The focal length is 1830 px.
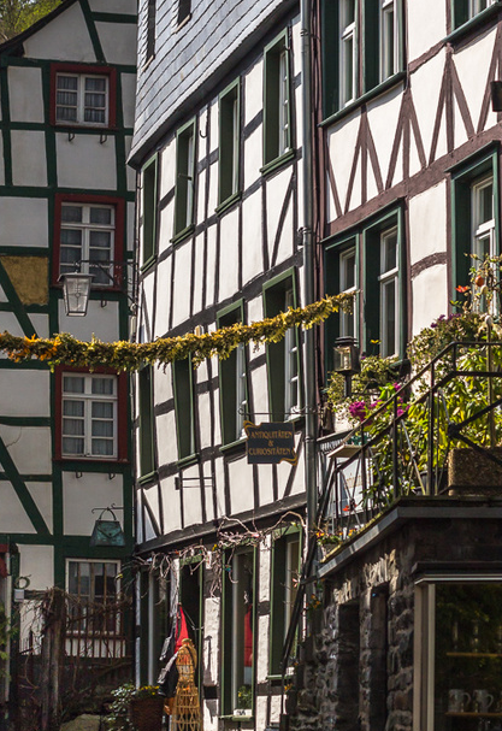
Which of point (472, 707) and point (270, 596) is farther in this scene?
point (270, 596)

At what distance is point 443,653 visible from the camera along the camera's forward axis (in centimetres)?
1000

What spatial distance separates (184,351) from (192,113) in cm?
645

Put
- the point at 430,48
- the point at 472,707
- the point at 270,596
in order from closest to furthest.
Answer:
the point at 472,707 → the point at 430,48 → the point at 270,596

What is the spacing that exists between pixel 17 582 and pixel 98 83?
7.93 metres

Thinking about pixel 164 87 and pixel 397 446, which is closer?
pixel 397 446

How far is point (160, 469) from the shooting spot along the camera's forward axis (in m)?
24.6

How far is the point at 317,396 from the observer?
61.0 feet

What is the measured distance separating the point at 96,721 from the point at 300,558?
7264 mm

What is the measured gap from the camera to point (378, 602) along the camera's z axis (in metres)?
11.7

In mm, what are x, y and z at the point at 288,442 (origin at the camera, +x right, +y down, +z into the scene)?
(372, 770, 18305)

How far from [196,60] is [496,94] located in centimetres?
1434

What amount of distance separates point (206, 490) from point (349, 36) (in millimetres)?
6377

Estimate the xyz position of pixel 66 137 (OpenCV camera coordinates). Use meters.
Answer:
(-2.85, -3.52, 28.39)

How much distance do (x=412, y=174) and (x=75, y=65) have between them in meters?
12.8

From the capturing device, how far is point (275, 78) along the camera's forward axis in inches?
830

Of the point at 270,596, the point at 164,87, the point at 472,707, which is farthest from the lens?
the point at 164,87

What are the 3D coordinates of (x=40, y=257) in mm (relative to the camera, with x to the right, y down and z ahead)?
(-3224, -1659, 28019)

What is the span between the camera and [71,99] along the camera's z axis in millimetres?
28674

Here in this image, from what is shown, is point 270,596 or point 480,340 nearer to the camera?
point 480,340

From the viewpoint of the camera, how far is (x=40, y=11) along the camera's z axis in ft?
134

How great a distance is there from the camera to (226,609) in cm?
2160

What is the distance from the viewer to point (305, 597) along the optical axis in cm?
1811
